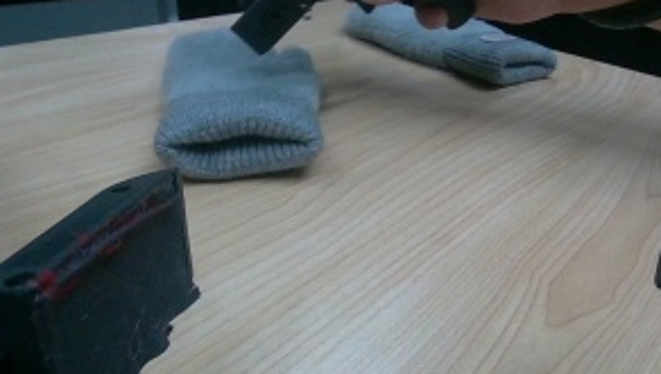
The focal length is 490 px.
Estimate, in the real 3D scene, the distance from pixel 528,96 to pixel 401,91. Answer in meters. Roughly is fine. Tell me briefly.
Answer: The estimated distance from pixel 401,91 to pixel 528,96 is 0.10 meters.
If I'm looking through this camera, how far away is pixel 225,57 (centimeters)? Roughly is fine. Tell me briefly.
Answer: From the lens, pixel 225,57 is about 34 centimeters away.
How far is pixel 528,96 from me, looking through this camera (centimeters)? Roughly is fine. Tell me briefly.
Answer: Pixel 528,96 sits 37 centimeters from the camera.
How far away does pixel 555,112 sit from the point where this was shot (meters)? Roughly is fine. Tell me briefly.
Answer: From where the picture was taken, pixel 555,112 is about 0.35 meters away.
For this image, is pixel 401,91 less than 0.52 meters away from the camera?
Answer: Yes.
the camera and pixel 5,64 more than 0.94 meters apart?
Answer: No.
